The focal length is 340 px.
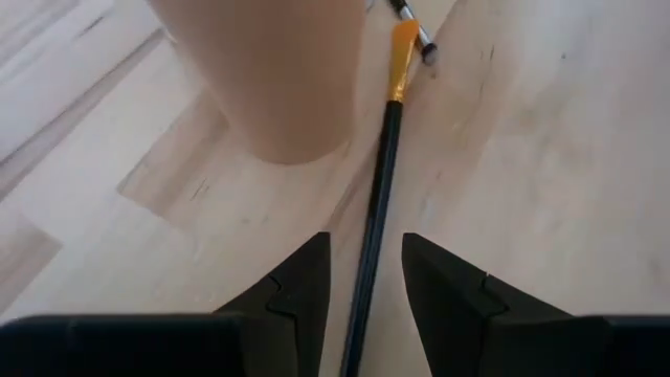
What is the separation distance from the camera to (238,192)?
148 mm

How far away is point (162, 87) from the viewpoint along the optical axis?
175 millimetres

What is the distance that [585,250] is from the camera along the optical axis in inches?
5.22

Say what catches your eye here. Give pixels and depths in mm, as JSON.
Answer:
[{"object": "loose brush", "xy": [379, 199], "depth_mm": 141}, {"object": "tan cup", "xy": [274, 72], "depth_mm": 97}]

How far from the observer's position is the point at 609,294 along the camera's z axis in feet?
0.412

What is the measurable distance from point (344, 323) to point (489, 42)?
161 mm

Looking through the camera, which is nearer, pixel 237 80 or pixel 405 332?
pixel 237 80

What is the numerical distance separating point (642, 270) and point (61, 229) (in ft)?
0.776

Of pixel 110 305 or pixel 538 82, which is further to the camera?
pixel 538 82

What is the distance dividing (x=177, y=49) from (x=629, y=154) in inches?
9.09

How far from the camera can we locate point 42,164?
15.8cm

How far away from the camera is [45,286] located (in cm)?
13.4

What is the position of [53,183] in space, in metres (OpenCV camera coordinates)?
(-0.130, -0.004, 0.153)

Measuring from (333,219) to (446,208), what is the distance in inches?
1.87

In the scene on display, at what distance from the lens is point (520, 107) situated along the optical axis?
162 millimetres

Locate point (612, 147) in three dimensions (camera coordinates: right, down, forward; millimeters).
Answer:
(125, -20, 152)

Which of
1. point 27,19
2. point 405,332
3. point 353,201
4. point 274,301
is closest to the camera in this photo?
point 274,301

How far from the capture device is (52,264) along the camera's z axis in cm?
13.7
